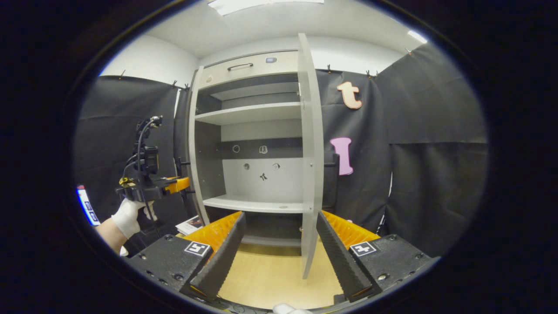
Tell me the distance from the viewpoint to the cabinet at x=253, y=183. ~86.4 cm
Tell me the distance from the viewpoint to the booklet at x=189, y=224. ~65.9 cm
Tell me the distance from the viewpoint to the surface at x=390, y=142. ~86.6 cm
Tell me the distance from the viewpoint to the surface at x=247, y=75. ~46.6 cm
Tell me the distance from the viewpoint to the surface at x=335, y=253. ~8.0 cm
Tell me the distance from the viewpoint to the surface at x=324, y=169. ~100.5 cm
